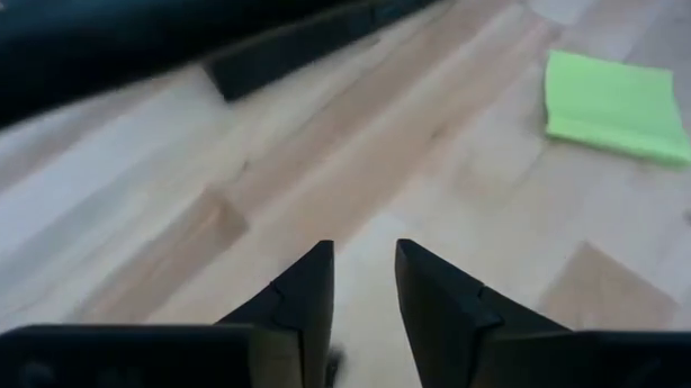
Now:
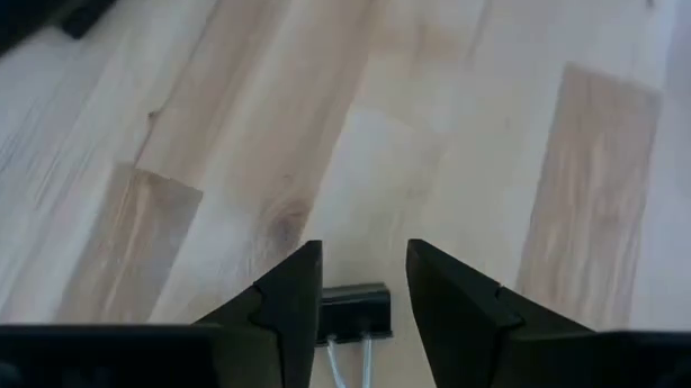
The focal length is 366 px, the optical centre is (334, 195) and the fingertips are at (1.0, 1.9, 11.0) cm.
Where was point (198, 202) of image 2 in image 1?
[244, 233]
